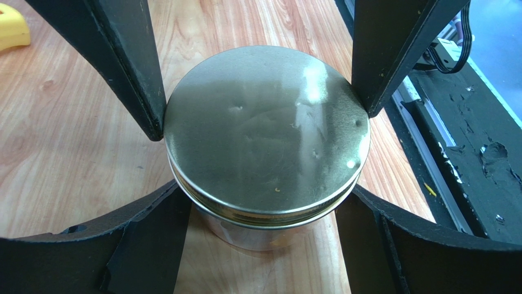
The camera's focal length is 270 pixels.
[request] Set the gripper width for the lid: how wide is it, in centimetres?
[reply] around 8.1 cm
